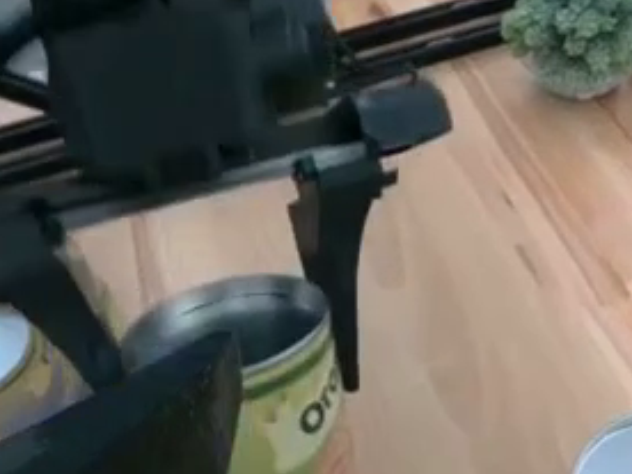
**Need to know the nearer one: the spot at pixel x=282, y=465 or the spot at pixel x=383, y=346.**
spot at pixel x=282, y=465

**Estimate the distance that separates the spot at pixel x=383, y=346 and the spot at pixel x=168, y=335. I need it in cm.**
17

**I need to know which is nearer the camera, the spot at pixel x=456, y=101 or the spot at pixel x=60, y=62.**
spot at pixel x=60, y=62

**Find the depth of the spot at pixel x=472, y=280. I need it in cm.**
41

**Distance of the spot at pixel x=562, y=188 from the lens? I need it in cm.**
64

**How far from the camera would you say the spot at pixel x=168, y=335 is? I need it in cm.**
25

**Please compute the straight-line distance between the spot at pixel x=282, y=465 and the spot at pixel x=60, y=62. I need it in cm.**
13

